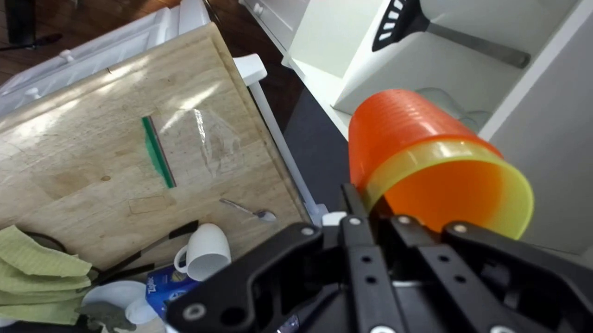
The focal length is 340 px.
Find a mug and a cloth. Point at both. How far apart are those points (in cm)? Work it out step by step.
Mug: pixel (208, 240), depth: about 74.5 cm
Cloth: pixel (41, 266), depth: about 71.2 cm
Gap in the image plane: about 34.4 cm
Depth gap = 74.5 - 71.2 = 3.3 cm
Total distance = sqrt(gap in the image plane^2 + depth gap^2) = sqrt(34.4^2 + 3.3^2) = 34.6 cm
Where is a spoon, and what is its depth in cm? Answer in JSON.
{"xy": [263, 214], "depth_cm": 83.4}
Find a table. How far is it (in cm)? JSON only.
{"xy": [83, 139], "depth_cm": 62.0}
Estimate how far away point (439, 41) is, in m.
0.49
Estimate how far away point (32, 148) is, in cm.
60.5
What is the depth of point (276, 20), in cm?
86.7
